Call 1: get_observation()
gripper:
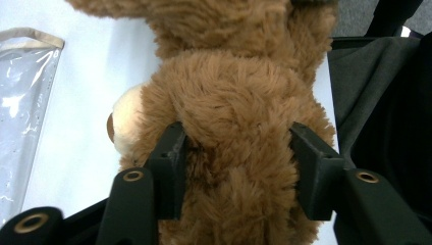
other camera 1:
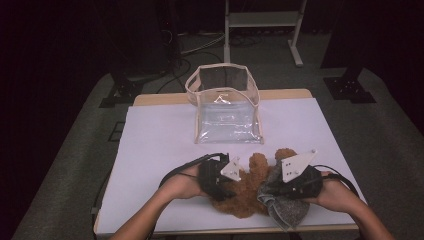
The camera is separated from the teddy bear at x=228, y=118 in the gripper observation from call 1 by 89 millimeters.
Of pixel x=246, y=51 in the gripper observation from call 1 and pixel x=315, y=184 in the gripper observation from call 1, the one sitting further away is pixel x=246, y=51 in the gripper observation from call 1.
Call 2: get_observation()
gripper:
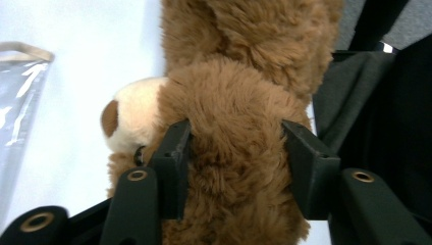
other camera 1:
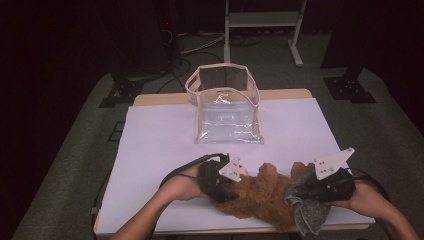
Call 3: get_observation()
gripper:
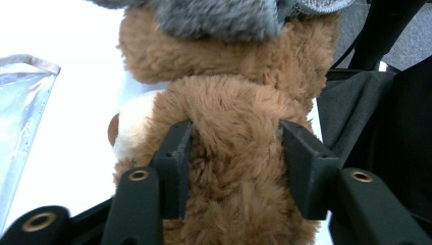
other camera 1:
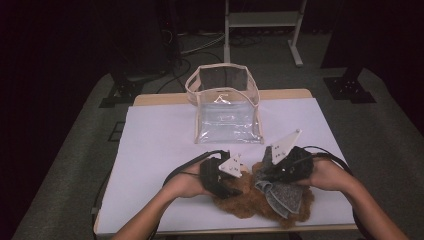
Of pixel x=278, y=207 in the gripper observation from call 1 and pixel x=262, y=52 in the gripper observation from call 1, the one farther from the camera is pixel x=262, y=52 in the gripper observation from call 1.
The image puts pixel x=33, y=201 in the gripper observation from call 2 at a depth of 207 millimeters.
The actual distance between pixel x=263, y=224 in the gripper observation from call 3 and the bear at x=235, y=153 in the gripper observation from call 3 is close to 29 millimeters.
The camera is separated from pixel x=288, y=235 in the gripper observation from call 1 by 84 millimeters.
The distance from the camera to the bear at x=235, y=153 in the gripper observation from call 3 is 92 millimeters.
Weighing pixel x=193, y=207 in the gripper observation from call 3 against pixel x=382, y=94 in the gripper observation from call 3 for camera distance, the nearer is pixel x=193, y=207 in the gripper observation from call 3.
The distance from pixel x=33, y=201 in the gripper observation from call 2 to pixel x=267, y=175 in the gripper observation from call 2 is 234 millimeters.
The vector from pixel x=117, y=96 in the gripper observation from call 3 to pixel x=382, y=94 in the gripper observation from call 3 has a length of 349 millimeters.
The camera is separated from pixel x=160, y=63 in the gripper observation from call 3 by 136 millimeters.
